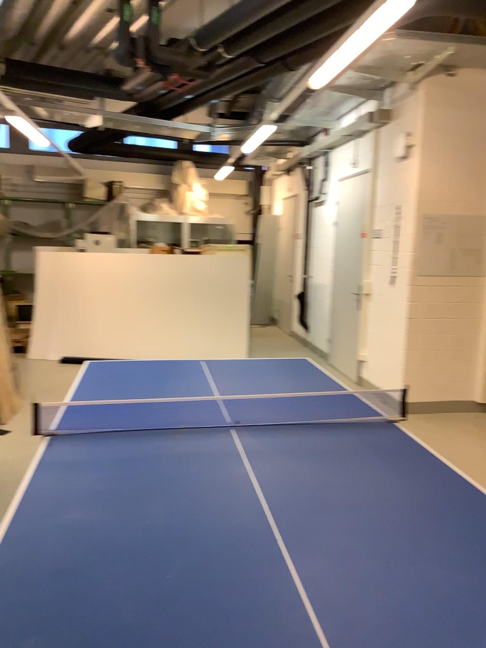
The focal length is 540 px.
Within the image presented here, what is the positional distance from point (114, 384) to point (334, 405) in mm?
1172

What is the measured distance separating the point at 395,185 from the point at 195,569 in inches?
166

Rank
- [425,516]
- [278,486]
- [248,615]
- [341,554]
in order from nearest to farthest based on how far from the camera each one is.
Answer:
1. [248,615]
2. [341,554]
3. [425,516]
4. [278,486]

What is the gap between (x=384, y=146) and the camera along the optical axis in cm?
489

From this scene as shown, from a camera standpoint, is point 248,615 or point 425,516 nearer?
point 248,615

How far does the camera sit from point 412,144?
4.74 metres

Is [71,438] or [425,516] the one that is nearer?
[425,516]

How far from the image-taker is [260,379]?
3.06 meters

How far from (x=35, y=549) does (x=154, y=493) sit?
1.34 ft

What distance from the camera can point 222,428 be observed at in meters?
2.27

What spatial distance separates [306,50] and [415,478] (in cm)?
349

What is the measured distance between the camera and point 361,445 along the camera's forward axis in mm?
2146

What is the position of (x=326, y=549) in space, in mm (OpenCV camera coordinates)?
(223, 614, 1425)

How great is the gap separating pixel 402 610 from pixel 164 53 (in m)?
4.06

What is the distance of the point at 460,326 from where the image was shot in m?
4.91

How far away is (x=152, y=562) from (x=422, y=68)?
436 cm

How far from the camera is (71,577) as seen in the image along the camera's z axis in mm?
1276

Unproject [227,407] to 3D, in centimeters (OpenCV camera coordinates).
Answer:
(-6, 40, 236)

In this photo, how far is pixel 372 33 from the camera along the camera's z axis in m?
3.06

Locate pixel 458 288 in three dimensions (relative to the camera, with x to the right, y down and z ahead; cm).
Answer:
(195, -25, 486)

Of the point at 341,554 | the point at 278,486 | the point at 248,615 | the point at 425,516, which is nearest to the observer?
the point at 248,615

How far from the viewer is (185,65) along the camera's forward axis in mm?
4336

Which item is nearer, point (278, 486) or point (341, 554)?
point (341, 554)
